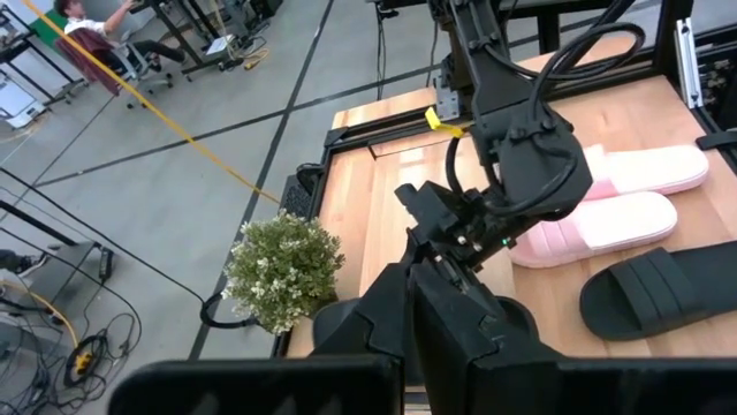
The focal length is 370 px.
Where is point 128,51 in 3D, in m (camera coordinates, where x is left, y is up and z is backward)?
(2.871, 1.882, -4.350)

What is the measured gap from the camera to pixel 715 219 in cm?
52.4

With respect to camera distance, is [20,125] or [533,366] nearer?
[533,366]

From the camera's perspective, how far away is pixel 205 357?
5.913 ft

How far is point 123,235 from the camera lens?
2.771 meters

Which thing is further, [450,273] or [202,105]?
[202,105]

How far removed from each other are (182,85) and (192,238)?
2.812 m

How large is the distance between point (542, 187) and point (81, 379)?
8.554 feet

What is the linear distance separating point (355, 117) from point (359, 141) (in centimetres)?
12.7

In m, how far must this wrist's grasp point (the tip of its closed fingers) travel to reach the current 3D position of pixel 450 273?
0.256

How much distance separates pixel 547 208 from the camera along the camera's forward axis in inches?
11.20

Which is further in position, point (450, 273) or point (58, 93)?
point (58, 93)

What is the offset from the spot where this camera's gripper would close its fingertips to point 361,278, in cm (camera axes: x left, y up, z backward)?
(3.0, -10.6, -58.3)

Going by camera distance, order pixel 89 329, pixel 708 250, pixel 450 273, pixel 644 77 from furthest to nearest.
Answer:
pixel 89 329, pixel 644 77, pixel 708 250, pixel 450 273

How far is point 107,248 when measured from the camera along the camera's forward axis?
8.630ft

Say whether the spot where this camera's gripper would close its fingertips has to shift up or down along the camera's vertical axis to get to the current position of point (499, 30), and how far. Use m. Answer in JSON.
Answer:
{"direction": "up", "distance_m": 0.213}

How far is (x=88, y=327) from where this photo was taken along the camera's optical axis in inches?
89.03

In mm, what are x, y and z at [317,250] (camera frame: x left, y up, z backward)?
(81, -59, -556)

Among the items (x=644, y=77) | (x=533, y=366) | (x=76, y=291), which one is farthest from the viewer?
(x=76, y=291)

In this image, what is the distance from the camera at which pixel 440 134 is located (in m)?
0.858

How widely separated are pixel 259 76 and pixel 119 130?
188.6 cm

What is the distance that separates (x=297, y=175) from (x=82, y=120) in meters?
5.501

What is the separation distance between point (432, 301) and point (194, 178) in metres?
3.183

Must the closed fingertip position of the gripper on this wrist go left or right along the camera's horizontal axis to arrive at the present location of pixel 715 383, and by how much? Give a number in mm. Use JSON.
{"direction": "right", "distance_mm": 22}

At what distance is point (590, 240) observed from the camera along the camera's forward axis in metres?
0.538

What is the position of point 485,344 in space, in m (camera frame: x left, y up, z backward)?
(-0.019, -0.022, -0.061)

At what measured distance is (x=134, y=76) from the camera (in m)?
4.503
